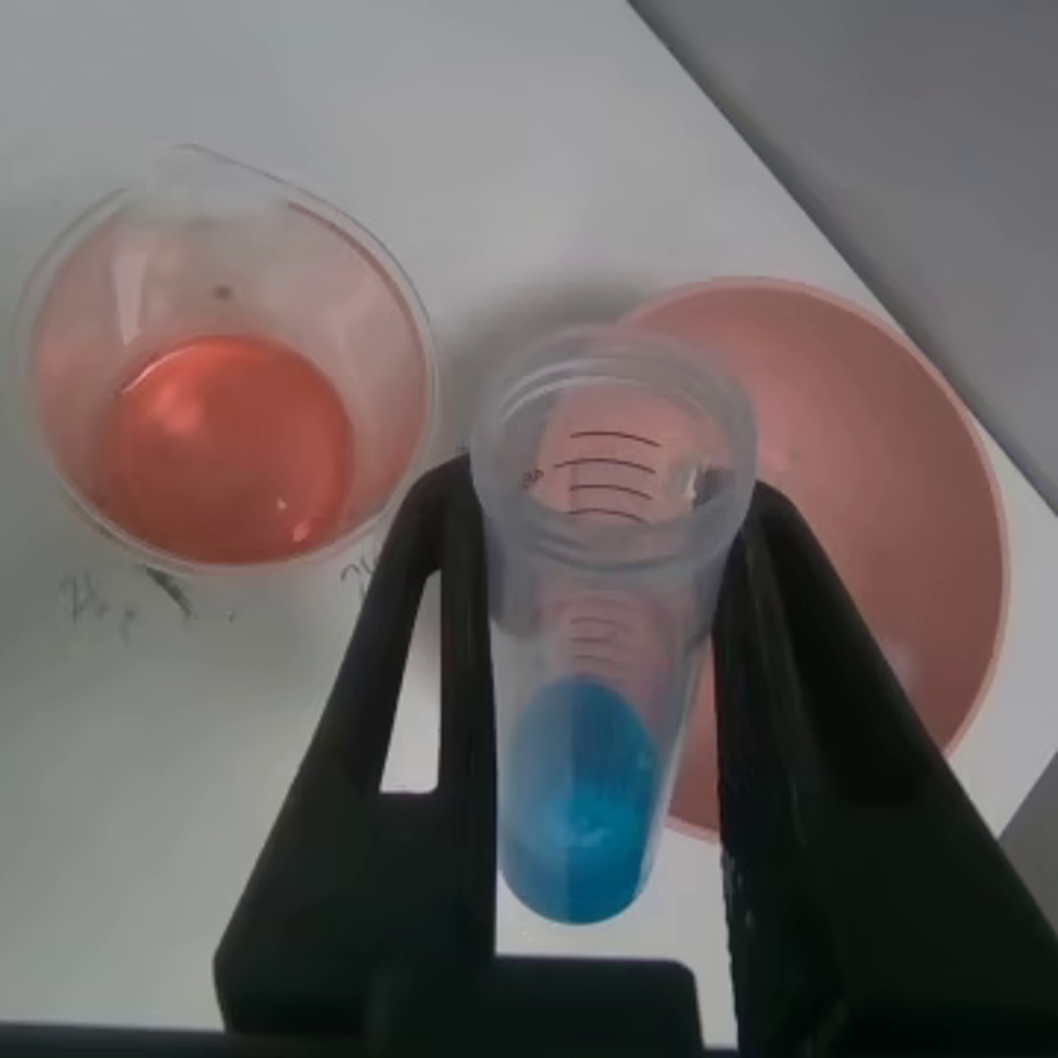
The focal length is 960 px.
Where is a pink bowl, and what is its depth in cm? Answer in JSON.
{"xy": [871, 456], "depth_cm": 29.6}
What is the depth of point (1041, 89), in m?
0.256
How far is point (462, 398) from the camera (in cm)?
30.4
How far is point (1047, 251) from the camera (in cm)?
29.2
